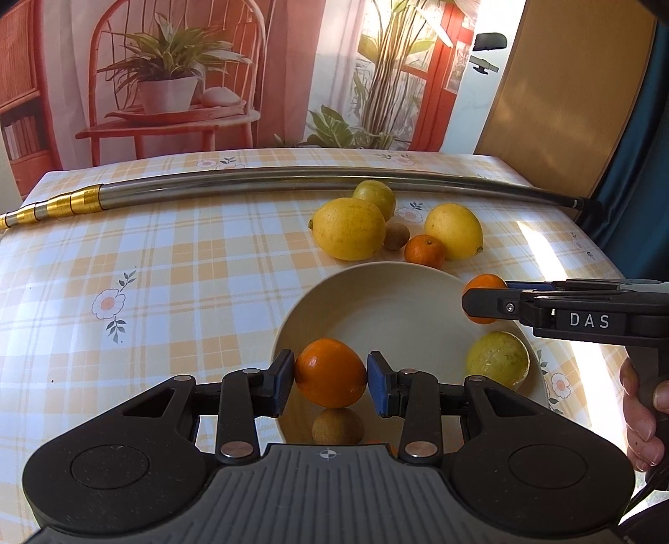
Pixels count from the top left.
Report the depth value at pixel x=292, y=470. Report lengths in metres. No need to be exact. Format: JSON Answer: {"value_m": 0.05}
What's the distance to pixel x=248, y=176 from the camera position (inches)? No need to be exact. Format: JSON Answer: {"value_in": 12}
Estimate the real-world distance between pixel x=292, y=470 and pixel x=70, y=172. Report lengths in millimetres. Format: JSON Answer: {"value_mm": 535}
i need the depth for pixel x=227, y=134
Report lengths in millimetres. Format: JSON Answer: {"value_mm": 653}
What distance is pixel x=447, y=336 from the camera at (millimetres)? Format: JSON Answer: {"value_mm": 231}
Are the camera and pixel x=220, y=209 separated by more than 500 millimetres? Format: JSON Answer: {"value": false}
